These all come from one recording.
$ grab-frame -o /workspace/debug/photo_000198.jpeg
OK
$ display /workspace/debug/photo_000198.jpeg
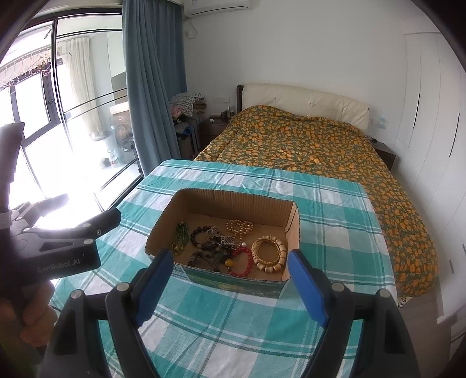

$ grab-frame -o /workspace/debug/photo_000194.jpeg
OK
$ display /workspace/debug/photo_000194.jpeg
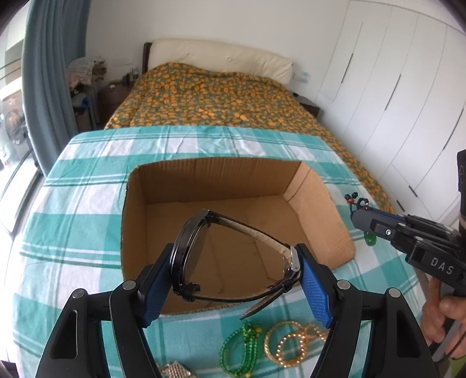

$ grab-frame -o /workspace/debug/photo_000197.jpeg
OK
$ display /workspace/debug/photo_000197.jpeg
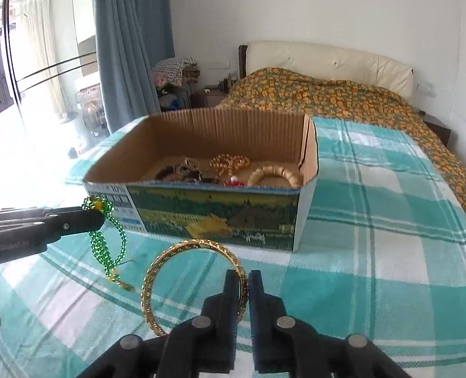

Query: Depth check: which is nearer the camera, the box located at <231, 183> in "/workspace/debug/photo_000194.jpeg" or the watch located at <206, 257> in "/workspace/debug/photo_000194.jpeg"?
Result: The watch sits closer.
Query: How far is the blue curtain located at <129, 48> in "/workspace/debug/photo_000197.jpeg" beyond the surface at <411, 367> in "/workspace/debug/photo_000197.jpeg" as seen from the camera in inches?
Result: Something like 53.6 inches.
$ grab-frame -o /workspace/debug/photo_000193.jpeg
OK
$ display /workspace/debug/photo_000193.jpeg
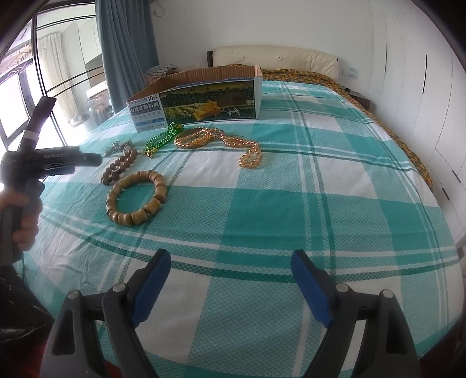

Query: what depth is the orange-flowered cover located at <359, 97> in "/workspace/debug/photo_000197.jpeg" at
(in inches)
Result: About 66.0 inches.
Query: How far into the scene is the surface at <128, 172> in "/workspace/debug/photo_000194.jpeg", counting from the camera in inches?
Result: 14.2 inches or so.
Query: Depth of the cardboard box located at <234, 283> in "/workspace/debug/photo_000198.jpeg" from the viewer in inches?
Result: Close to 11.6 inches.
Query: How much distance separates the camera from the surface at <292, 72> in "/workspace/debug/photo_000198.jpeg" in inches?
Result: About 66.7 inches.
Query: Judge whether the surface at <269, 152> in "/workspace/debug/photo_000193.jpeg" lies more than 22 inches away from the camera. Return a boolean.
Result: False
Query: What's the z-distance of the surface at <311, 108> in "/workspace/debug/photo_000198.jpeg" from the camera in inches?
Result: 69.6 inches, roughly.
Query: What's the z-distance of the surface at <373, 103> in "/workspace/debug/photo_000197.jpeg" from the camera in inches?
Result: The surface at <373, 103> in "/workspace/debug/photo_000197.jpeg" sits about 63.9 inches away.
